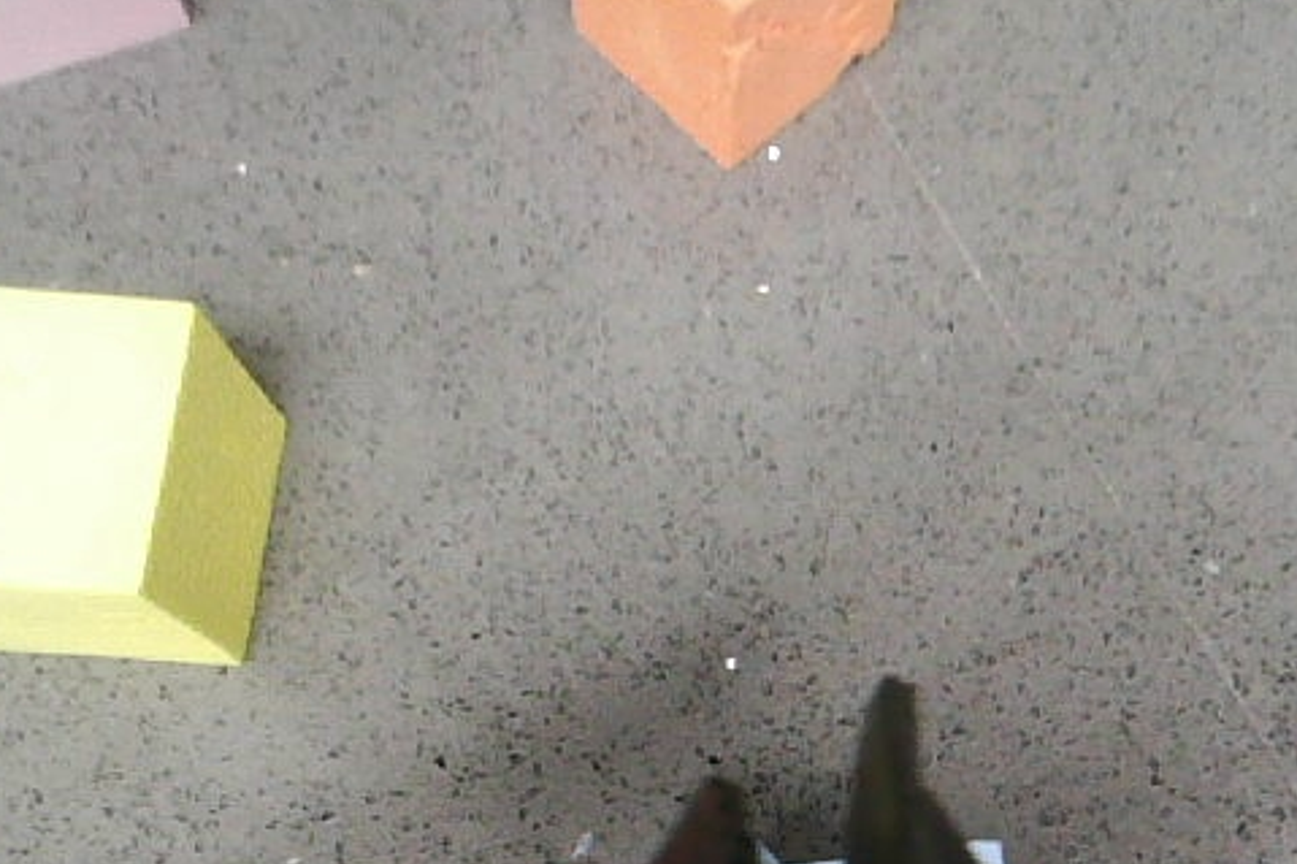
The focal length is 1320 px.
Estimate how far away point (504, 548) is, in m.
0.316
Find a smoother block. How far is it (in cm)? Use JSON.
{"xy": [120, 445], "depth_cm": 25.3}
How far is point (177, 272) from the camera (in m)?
0.329
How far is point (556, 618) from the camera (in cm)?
31.2
